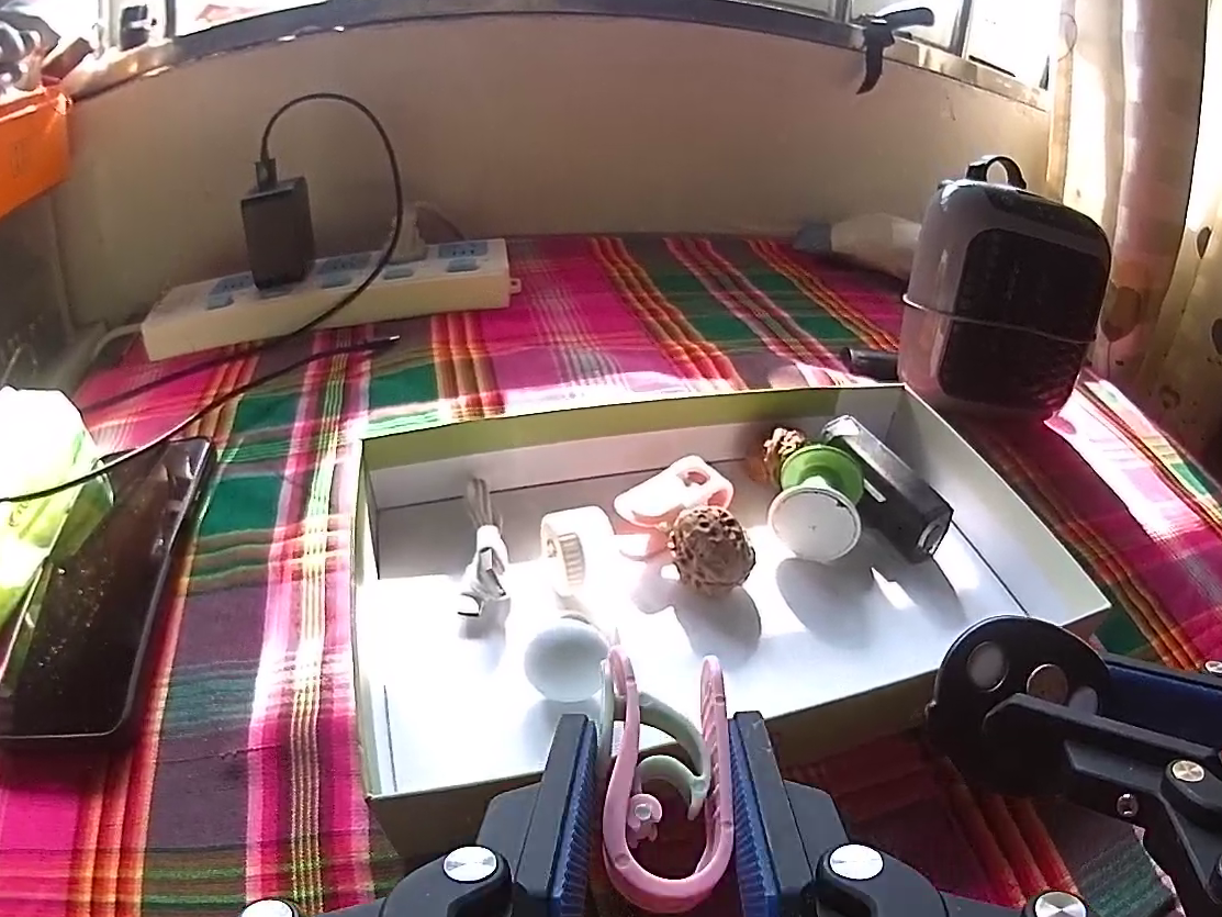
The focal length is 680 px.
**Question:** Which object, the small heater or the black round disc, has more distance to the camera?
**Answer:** small heater

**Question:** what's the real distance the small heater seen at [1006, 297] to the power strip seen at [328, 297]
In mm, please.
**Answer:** 389

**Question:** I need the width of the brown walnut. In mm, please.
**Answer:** 26

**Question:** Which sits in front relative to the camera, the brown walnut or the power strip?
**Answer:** brown walnut

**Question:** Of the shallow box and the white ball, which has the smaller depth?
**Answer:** white ball

